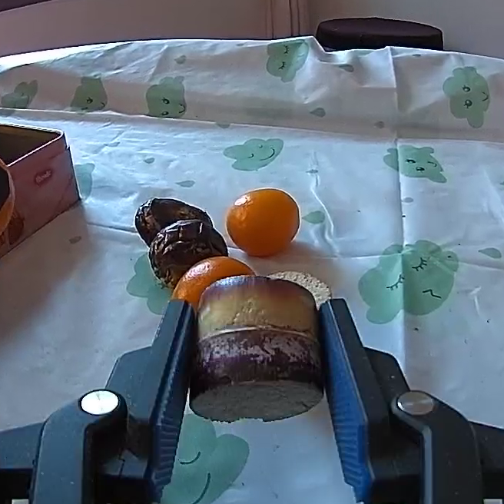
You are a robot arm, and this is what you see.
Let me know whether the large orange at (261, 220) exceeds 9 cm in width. nope
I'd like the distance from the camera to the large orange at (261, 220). 24.1 cm
